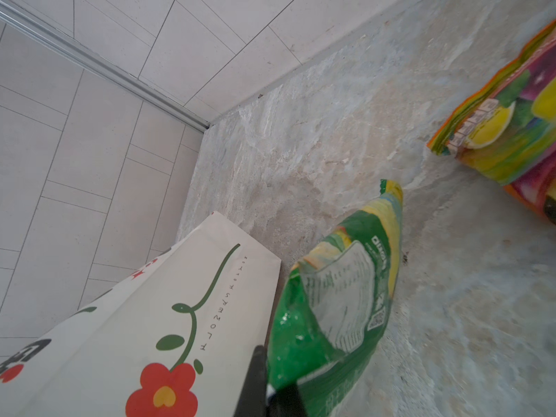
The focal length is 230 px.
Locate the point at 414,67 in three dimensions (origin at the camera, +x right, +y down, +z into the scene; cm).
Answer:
(14.2, -13.8, 26.1)

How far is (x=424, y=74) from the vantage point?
250 millimetres

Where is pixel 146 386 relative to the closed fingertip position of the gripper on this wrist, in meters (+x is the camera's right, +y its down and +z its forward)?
(-0.074, 0.044, 0.041)

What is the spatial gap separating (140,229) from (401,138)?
659 millimetres

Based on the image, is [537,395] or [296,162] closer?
[537,395]

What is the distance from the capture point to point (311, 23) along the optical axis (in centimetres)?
37.2

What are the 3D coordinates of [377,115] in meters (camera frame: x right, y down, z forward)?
(0.112, -0.097, 0.276)

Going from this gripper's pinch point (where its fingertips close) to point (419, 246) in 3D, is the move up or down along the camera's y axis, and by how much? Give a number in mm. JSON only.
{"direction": "up", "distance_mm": 25}

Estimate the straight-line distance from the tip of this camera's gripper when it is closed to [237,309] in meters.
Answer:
0.13

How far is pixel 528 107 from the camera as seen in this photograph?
155 millimetres

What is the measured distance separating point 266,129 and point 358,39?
18.8 centimetres

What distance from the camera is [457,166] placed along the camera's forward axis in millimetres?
204

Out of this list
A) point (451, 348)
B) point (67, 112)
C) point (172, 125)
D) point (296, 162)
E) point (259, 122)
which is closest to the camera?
point (451, 348)

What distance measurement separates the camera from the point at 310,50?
413 millimetres

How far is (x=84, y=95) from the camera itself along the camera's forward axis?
1.853ft

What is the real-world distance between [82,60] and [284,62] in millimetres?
479

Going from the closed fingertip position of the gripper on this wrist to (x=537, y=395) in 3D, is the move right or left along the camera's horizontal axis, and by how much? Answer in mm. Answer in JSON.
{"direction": "right", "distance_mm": 158}

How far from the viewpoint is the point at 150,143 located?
65.7cm

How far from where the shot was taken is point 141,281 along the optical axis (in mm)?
183

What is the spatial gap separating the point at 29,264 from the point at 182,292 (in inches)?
22.44

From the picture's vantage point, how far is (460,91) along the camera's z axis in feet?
0.72

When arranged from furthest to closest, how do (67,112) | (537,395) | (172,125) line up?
(172,125) > (67,112) > (537,395)

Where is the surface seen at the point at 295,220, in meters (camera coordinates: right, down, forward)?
(0.022, 0.018, 0.323)

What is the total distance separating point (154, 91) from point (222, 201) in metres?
0.38

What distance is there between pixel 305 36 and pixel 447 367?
435mm

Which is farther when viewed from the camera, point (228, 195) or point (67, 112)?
point (67, 112)
